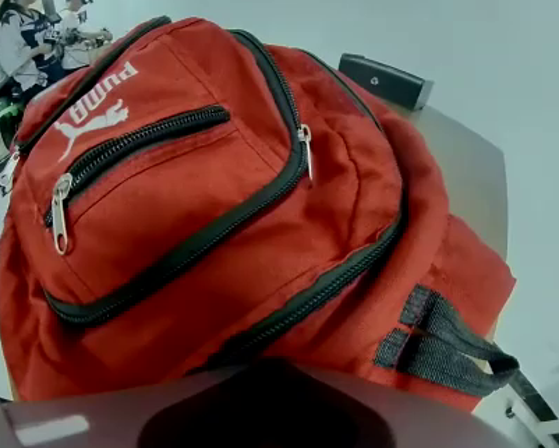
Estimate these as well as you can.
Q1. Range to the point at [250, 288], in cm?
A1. Somewhere near 10.9 centimetres.

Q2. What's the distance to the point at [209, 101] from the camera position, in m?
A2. Somewhere near 0.137 metres.

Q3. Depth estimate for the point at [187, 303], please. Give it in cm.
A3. About 10.1 centimetres from the camera.

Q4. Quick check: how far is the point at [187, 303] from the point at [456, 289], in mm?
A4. The distance is about 150 millimetres.

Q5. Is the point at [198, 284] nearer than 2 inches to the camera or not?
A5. nope

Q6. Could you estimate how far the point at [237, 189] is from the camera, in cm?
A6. Its depth is about 13.8 centimetres.

